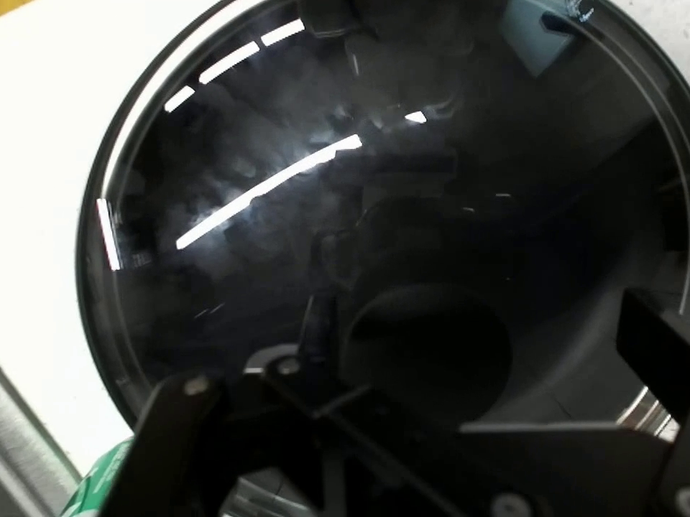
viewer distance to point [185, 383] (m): 0.108
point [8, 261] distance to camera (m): 0.293
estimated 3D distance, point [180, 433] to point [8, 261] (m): 0.252
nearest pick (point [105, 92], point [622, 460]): point [622, 460]
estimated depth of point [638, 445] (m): 0.086
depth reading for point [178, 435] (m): 0.093
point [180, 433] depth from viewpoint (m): 0.093
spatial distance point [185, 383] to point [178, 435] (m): 0.017
